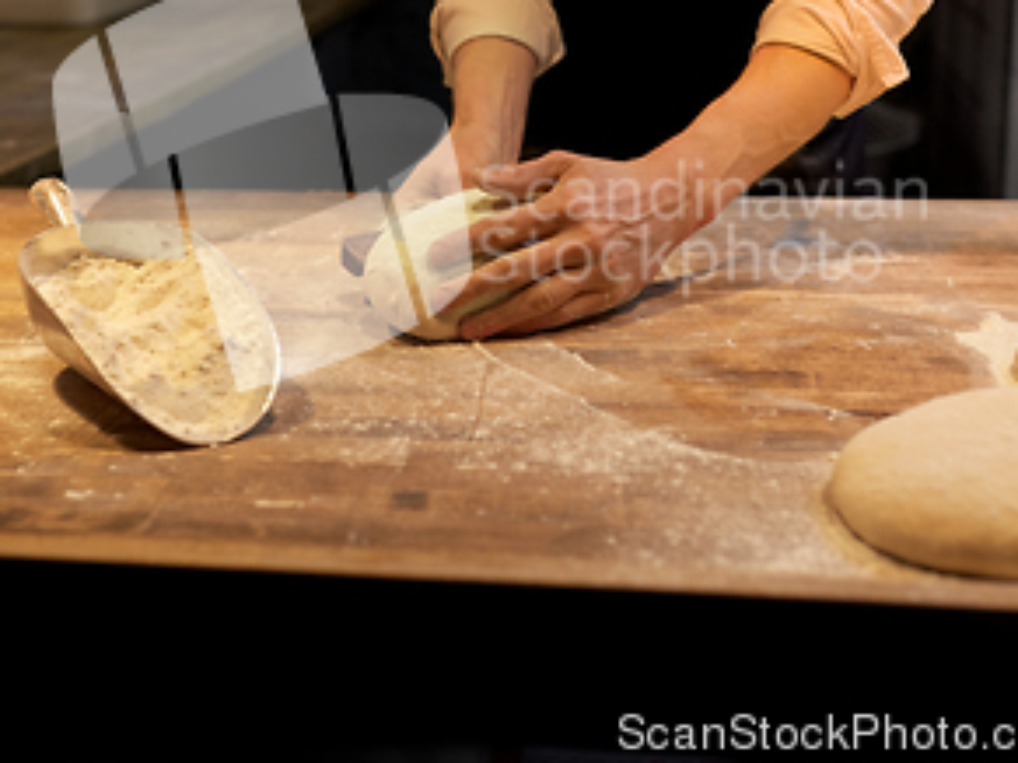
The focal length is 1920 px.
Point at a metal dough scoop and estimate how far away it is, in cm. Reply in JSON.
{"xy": [152, 390], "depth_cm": 123.8}
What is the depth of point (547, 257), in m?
1.358
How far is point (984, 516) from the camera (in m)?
1.107
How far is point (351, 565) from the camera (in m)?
1.100
